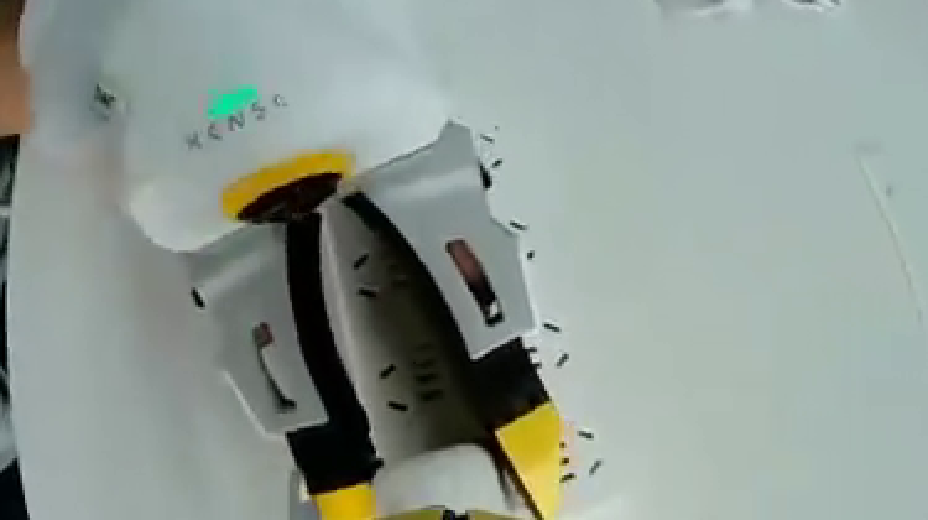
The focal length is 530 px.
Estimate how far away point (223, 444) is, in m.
0.202
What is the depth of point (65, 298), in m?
0.208
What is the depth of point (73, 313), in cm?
20.6
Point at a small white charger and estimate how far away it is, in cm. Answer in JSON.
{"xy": [451, 486], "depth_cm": 14.2}
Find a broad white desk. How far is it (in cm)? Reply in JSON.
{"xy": [778, 318], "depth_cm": 25.7}
